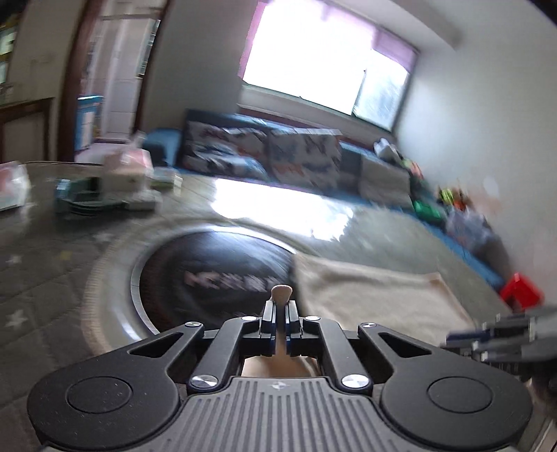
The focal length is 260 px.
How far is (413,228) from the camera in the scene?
2.231 feet

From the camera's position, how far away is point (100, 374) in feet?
0.18

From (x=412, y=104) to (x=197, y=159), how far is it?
2.77m

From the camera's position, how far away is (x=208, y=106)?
1804 mm

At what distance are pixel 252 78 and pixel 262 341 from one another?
293.7 centimetres

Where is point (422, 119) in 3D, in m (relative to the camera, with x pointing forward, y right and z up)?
(2.490, 1.718, 1.510)

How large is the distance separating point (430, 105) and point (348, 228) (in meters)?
2.95

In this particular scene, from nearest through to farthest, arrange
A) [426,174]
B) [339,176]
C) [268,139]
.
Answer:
[268,139] < [339,176] < [426,174]

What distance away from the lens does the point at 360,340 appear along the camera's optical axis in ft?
0.30

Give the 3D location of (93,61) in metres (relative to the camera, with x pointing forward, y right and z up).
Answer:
(2.268, -2.683, 2.665)

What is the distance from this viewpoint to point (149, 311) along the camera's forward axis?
0.720ft

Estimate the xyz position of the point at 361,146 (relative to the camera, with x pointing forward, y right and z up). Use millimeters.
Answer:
(2682, 926, 1128)

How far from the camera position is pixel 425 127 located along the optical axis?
247.0cm

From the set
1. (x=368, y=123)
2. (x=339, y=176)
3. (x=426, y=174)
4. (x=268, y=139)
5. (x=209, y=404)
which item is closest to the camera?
(x=209, y=404)

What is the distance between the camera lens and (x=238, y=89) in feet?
5.92

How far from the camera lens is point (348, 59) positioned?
7.884 feet

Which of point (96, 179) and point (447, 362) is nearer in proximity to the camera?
point (447, 362)

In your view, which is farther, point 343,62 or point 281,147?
point 343,62

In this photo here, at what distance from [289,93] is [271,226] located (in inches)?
105.76

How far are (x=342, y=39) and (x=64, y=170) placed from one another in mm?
3129

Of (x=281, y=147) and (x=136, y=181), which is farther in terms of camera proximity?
(x=281, y=147)

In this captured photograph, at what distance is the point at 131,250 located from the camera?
282 millimetres

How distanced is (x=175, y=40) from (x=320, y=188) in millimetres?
1723
